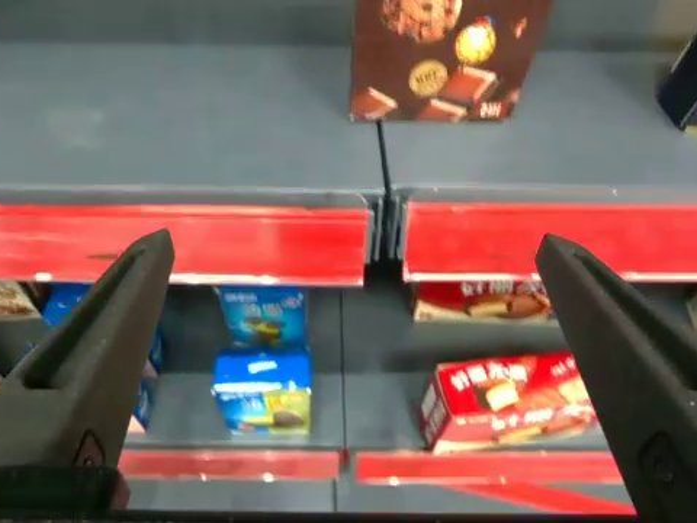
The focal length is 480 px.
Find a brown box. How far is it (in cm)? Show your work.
Position in the image: (445, 51)
Edge pixels: (353, 61), (530, 61)
Size in pixels = 530 - 353 = 177 px
Real size ~ 9.0 cm
Depth = focal length * real size / size in pixels = 480 * 9.0 / 177 = 24.4 cm
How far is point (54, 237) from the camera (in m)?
0.240
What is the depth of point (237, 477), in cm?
59.7
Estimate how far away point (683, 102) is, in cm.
26.1
